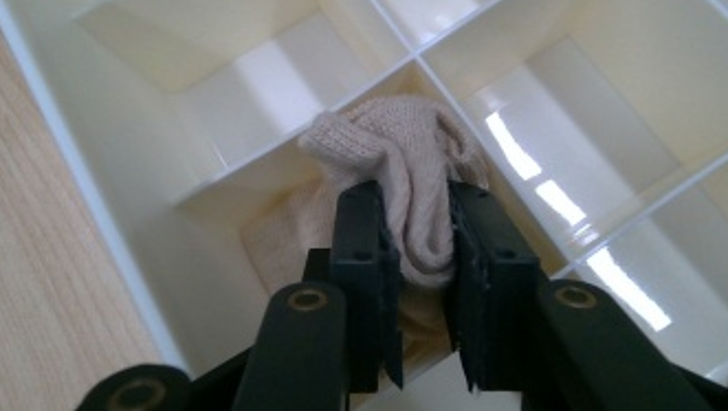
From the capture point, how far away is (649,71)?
0.436ft

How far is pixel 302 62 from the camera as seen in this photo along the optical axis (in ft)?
0.529

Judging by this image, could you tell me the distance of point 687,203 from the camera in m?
0.141

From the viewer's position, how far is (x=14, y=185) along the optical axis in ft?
0.537

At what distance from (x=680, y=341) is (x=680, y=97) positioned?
0.224 feet

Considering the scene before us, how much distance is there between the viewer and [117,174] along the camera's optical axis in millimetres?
87

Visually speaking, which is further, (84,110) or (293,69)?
(293,69)

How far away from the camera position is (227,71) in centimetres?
16.3

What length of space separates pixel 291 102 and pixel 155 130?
0.047 metres

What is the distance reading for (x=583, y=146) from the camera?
0.483ft

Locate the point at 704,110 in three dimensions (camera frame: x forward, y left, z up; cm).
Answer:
(12.4, -9.1, 2.5)

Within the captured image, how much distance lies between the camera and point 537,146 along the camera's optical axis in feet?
0.487

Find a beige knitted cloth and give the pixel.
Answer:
[390,159]

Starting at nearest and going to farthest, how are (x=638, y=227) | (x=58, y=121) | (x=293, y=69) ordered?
(x=58, y=121) < (x=638, y=227) < (x=293, y=69)

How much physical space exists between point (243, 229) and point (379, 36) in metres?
0.068

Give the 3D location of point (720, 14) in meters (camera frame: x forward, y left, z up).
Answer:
(0.105, -0.081, 0.044)

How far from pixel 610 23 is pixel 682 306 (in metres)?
0.084

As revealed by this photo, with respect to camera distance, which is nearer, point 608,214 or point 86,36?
point 86,36
